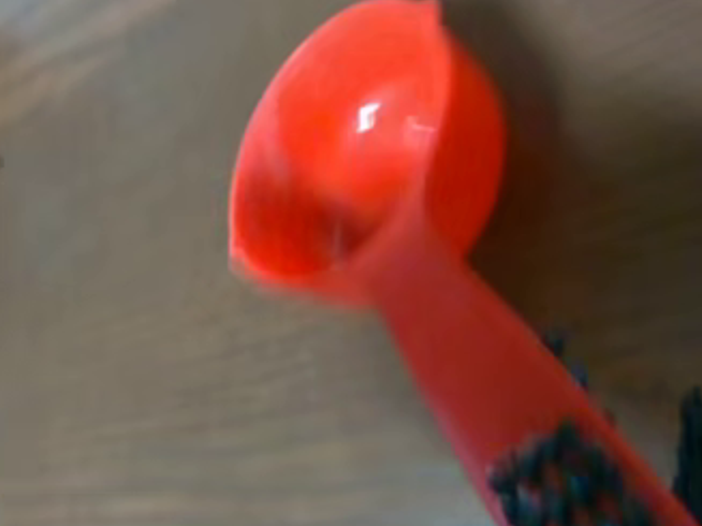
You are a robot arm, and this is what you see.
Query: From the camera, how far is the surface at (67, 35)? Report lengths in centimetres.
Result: 26.7 cm
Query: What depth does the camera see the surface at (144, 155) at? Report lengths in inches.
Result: 9.0 in
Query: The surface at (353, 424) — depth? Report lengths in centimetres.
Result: 16.9 cm
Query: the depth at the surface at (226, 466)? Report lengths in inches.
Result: 7.4 in
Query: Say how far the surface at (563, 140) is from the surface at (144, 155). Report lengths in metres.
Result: 0.137 m
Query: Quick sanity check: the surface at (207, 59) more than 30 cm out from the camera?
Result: no
